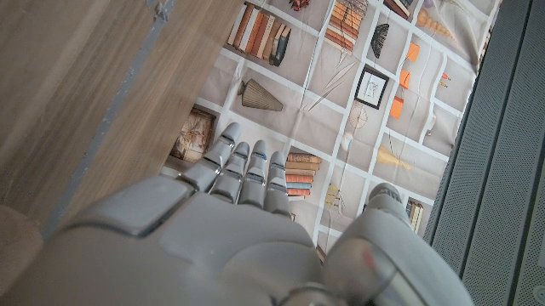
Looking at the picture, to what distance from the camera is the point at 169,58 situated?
30.5 centimetres

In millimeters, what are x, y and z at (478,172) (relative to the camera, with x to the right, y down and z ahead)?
(1279, 78, 1197)

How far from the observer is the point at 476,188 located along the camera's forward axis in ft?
3.858

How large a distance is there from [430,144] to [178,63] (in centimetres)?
80.4

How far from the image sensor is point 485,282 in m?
1.003

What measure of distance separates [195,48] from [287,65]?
277 millimetres

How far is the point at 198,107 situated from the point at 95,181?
29.9 centimetres

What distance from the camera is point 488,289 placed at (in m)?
0.987

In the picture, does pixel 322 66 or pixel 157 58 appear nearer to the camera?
pixel 157 58

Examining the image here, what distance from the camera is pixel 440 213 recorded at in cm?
127.5

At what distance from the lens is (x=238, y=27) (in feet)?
1.766

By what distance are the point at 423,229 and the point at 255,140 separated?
660mm

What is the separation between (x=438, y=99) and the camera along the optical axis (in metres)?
0.677

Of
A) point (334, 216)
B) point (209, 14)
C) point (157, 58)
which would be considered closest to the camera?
point (157, 58)

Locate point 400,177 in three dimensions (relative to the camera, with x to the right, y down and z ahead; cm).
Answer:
(42.8, 5.6, 64.9)

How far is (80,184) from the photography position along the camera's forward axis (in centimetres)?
23.6

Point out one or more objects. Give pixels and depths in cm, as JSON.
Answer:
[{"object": "desk", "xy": [77, 93], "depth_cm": 18.3}]

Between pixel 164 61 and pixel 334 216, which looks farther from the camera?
pixel 334 216
